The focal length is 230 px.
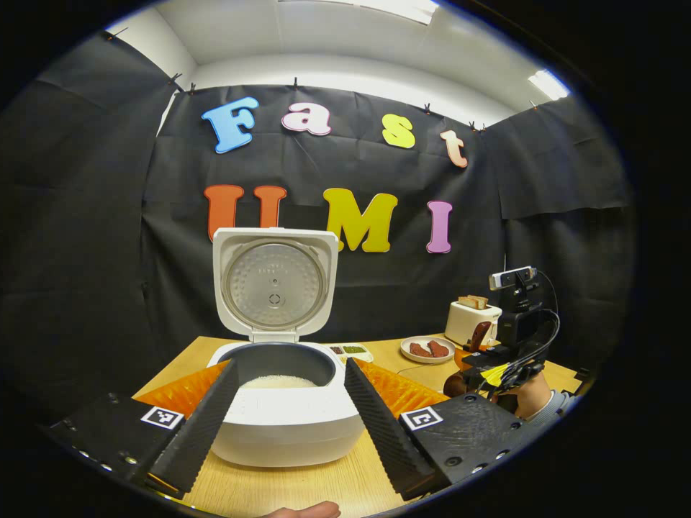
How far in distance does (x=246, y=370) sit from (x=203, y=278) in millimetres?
522

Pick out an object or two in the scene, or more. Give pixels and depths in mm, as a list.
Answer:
- white rice cooker (288, 432): 157 mm

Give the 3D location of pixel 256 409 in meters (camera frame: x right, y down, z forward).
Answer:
(-0.080, 0.172, 0.171)

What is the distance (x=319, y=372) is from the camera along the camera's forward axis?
36.9 cm

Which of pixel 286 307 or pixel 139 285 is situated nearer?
pixel 286 307

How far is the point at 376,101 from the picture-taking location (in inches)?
35.14

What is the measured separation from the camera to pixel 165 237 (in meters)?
0.65

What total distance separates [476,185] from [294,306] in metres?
1.16

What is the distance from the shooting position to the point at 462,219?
1.04 metres

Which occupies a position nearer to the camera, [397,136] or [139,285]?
[139,285]

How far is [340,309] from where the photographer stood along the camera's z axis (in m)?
0.93

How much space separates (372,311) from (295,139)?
2.896ft

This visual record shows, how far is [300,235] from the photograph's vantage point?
387 mm

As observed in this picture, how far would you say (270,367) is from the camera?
0.40 m

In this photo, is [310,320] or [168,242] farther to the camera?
[168,242]

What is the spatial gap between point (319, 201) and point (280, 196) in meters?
0.15

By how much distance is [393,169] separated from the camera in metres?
0.94

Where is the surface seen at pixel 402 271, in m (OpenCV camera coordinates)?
(0.256, 0.062, 1.001)
